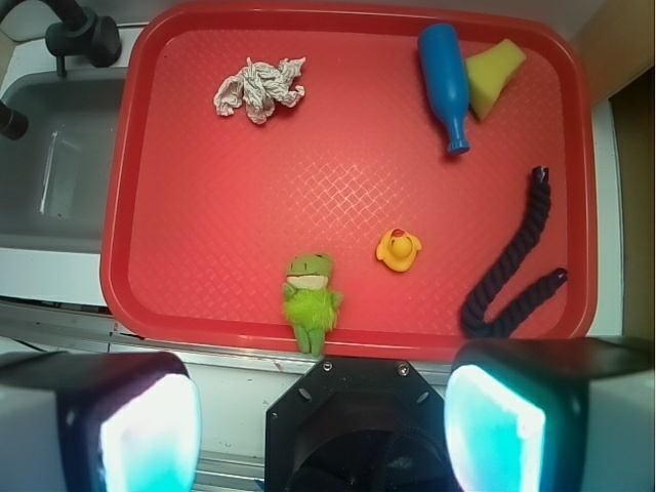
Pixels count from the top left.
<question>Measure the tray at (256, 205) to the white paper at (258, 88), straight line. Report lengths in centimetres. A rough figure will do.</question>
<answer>10cm</answer>
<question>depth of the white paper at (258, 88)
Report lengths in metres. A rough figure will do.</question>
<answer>0.28m</answer>
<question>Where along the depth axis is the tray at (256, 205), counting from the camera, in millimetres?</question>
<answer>293mm</answer>
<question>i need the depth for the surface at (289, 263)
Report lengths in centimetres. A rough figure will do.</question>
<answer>29cm</answer>
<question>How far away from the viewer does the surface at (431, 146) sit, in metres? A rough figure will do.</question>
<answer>0.29m</answer>
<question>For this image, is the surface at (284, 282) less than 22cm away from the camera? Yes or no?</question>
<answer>no</answer>
